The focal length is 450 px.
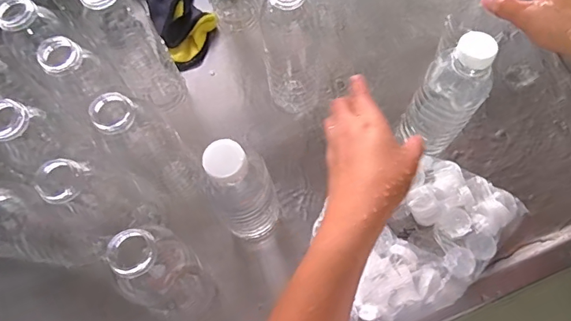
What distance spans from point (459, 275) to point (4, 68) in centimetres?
48.5

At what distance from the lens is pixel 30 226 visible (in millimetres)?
462

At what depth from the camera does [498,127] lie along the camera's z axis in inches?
21.61

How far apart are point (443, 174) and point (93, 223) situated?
393 mm

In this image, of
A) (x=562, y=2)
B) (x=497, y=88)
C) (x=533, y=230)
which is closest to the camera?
(x=562, y=2)

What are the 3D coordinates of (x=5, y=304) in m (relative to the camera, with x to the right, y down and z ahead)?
(-0.292, 0.149, 0.497)

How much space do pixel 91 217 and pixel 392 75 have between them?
15.56 inches

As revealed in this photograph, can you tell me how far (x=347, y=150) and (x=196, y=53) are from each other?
1.012 ft

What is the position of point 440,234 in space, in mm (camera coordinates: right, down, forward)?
(173, 82, 493)

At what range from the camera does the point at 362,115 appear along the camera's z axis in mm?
386

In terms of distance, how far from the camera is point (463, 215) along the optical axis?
1.612 feet

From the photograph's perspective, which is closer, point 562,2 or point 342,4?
point 562,2

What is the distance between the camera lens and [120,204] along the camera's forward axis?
1.688 feet

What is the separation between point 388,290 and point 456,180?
147 mm

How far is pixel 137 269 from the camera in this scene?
324 mm

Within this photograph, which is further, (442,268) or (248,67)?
(248,67)

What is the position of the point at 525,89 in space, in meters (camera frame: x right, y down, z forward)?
(0.311, -0.092, 0.558)

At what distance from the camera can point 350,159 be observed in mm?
368

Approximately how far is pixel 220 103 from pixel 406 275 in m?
0.31

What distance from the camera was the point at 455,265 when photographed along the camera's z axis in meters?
0.47

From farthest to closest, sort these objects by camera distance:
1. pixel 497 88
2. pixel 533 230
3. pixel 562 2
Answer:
1. pixel 497 88
2. pixel 533 230
3. pixel 562 2

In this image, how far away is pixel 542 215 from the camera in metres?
0.51

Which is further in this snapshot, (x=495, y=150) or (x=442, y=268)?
(x=495, y=150)
